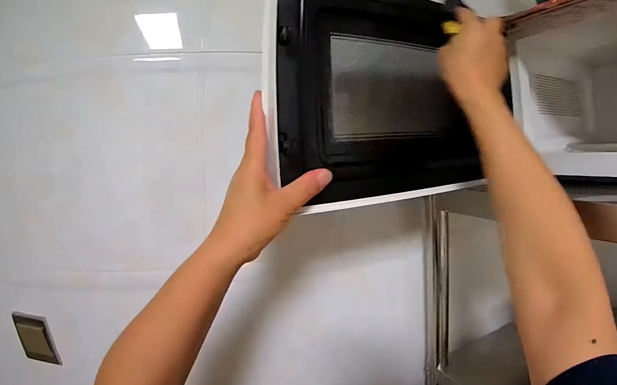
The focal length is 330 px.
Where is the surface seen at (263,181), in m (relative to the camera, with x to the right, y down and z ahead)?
(-0.039, -0.009, 0.292)

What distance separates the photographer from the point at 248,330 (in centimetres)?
49.8

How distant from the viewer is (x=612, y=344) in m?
0.149

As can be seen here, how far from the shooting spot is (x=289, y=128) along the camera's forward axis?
31.0 centimetres

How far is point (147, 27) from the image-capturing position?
50.60 inches

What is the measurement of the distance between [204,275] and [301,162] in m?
0.137

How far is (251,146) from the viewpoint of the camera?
305mm

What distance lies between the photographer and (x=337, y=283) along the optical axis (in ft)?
1.742

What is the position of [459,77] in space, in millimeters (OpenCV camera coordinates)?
(151, -118, 300)

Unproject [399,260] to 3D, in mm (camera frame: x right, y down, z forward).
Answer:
(154, 121, 561)

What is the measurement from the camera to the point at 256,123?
31.4 cm

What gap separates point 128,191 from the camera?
0.412 m

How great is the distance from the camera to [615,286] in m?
0.475
